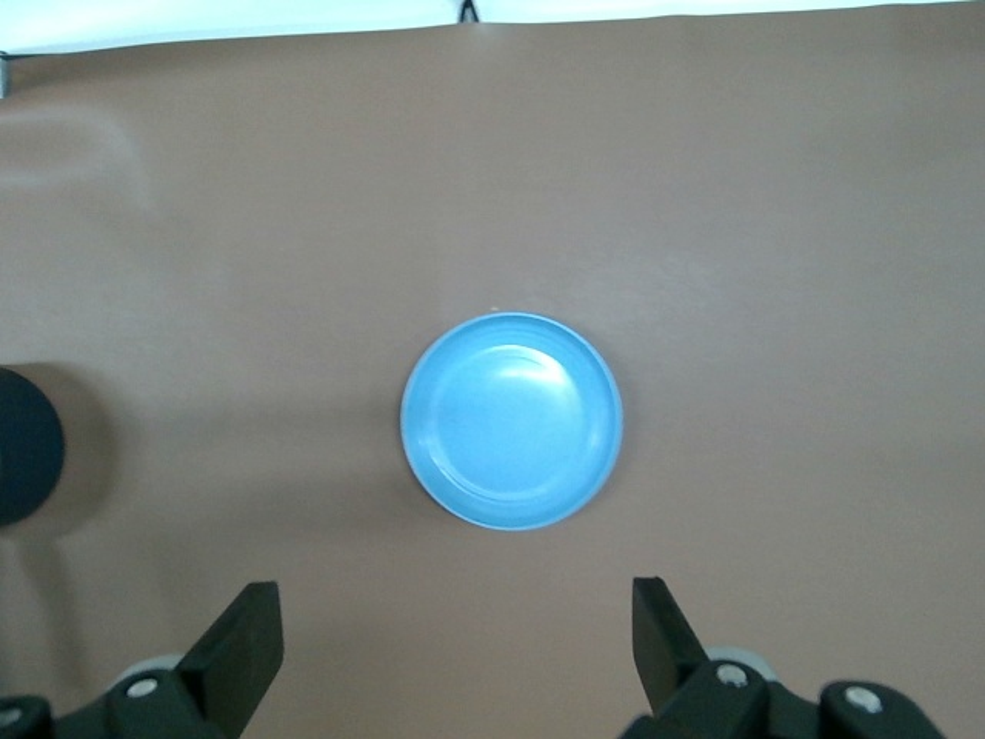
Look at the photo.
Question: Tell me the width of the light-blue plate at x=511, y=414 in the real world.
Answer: around 19.8 centimetres

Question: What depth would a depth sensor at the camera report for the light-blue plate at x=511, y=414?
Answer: around 55.6 centimetres

